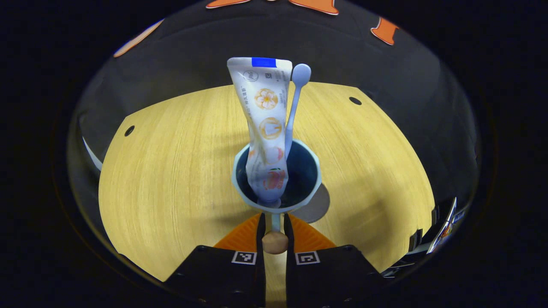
[request] Where along the depth axis is the white toothpaste tube at x=265, y=124, counting from the camera, in inches?
[reply] 4 inches
[request] Which is closer: the point at x=218, y=162, the point at x=227, y=237?
a. the point at x=218, y=162
b. the point at x=227, y=237
[reply] b. the point at x=227, y=237
[request] The point at x=171, y=190 is how far from the camera?
a. 8 inches
b. 4 inches
[reply] a. 8 inches
[request] What depth would a depth sensor at the camera report for the dark round coaster at x=317, y=207?
a. 14 inches
b. 8 inches
c. 24 inches
d. 5 inches
[reply] b. 8 inches
[request] Give me the range from the camera to the wooden desk at x=171, y=171.
a. 5 inches
b. 9 inches
[reply] b. 9 inches
